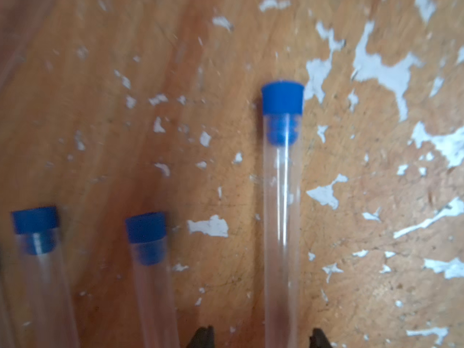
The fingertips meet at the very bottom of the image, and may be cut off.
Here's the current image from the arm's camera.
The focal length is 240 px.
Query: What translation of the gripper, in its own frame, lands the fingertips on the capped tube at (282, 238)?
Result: right: 0.8 centimeters, then up: 2.6 centimeters, then forward: 2.8 centimeters
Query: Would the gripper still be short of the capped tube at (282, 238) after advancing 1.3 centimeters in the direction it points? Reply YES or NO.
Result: YES
